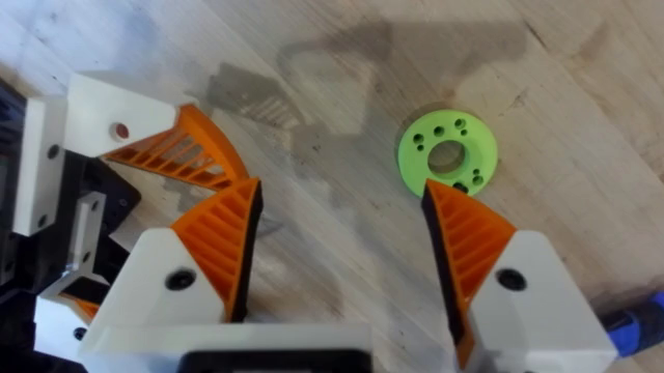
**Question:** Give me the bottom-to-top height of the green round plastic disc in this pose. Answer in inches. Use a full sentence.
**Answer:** In this pose, the height of the green round plastic disc is 0.8 inches.

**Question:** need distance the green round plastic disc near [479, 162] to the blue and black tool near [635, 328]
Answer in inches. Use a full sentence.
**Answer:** The straight-line distance between the green round plastic disc near [479, 162] and the blue and black tool near [635, 328] is 9.4 inches.

